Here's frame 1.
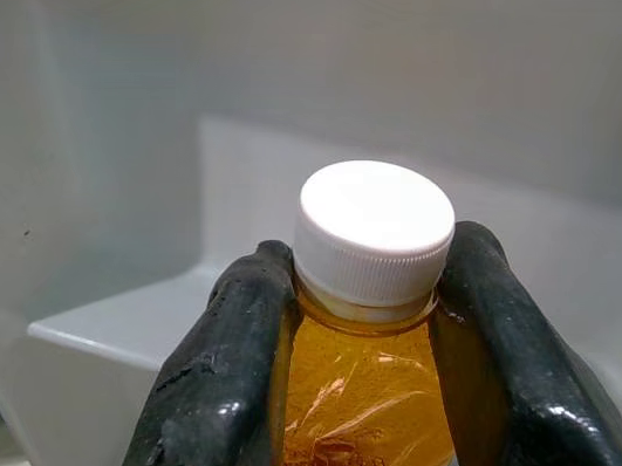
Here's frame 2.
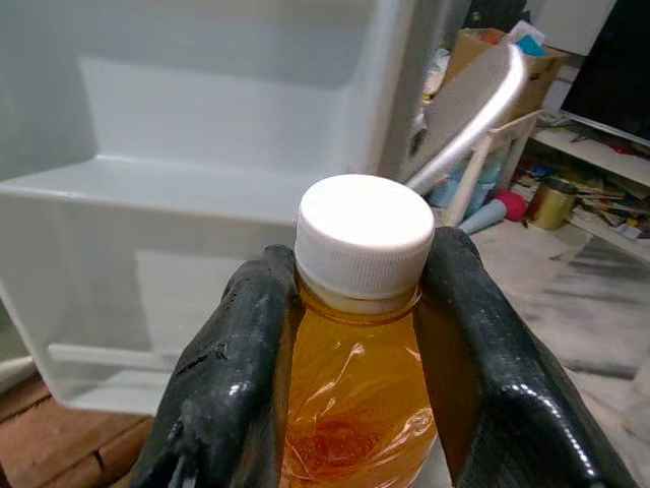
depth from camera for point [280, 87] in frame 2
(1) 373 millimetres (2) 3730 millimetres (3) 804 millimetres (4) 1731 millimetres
(1)
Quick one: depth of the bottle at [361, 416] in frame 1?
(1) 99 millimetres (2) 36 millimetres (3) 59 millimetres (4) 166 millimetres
(1)
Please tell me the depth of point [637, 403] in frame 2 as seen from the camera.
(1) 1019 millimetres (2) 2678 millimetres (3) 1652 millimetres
(1)
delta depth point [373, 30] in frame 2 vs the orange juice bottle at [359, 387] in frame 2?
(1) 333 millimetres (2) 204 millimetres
(2)
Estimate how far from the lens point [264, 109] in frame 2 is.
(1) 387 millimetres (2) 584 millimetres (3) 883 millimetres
(1)
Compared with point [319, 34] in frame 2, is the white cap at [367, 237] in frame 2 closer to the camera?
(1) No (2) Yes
(2)
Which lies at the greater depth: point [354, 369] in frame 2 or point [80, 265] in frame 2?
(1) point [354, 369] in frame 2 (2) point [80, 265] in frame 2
(2)
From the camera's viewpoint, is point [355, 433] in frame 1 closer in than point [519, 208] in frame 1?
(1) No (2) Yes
(2)
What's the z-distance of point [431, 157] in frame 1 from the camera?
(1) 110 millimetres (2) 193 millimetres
(2)
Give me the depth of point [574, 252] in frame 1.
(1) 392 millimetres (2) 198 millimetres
(2)
